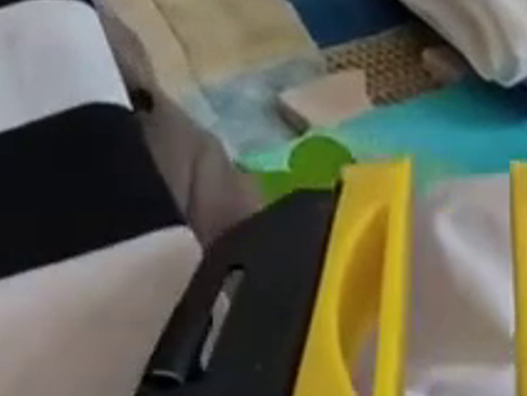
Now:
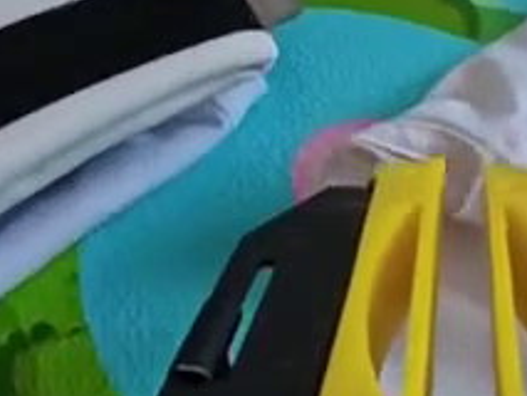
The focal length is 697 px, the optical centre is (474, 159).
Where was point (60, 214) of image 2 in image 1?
out of view
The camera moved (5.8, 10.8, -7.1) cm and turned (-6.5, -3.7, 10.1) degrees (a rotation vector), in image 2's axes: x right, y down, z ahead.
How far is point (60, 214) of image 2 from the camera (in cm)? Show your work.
In image 1: out of view, so can't triangulate
Depth ≈ 24.3 cm
